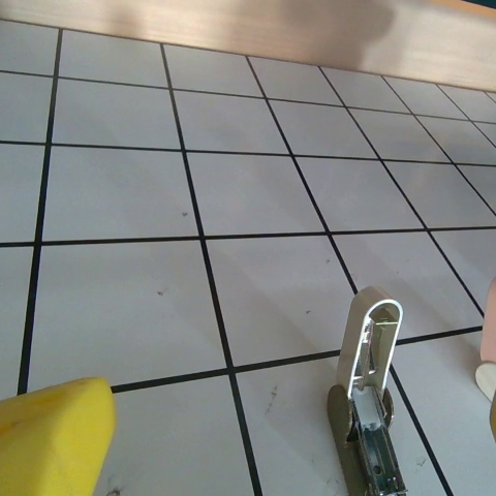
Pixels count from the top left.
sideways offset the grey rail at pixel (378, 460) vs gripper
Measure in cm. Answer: right 3.8
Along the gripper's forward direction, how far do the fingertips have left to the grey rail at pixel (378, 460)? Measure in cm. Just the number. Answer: 6.4
